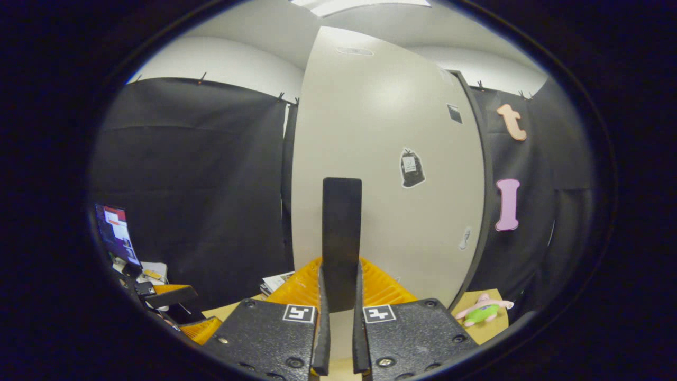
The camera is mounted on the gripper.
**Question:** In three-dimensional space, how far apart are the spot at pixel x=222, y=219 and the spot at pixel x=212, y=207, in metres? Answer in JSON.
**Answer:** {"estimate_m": 0.072}

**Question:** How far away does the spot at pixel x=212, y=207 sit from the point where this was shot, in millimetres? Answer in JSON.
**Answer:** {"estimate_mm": 541}

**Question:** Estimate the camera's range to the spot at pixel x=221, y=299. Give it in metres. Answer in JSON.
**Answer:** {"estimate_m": 0.514}

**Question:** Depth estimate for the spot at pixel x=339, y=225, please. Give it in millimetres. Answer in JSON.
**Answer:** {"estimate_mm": 128}

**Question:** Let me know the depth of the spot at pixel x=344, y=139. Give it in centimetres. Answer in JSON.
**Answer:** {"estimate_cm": 16.1}

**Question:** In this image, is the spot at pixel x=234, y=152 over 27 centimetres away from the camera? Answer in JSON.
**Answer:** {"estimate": true}

